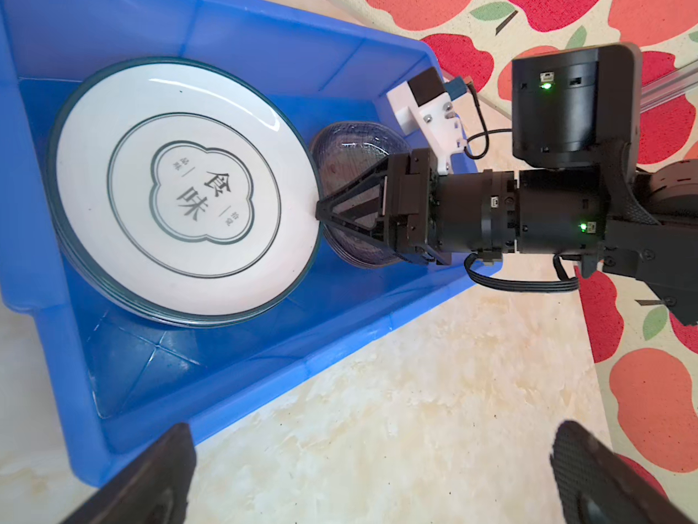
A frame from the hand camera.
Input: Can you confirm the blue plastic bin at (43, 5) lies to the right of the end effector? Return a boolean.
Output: false
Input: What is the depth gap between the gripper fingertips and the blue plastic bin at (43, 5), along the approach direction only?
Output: around 16.9 centimetres
